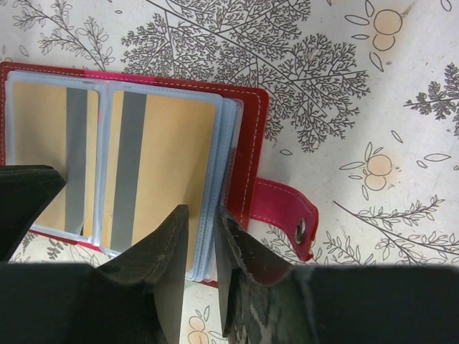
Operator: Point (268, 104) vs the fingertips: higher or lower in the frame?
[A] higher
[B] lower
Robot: [A] higher
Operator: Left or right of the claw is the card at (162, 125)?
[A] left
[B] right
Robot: [A] left
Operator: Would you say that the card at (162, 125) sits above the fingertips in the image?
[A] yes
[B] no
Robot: [A] yes
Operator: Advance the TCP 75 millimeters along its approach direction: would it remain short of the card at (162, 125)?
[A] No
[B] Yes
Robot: [A] No
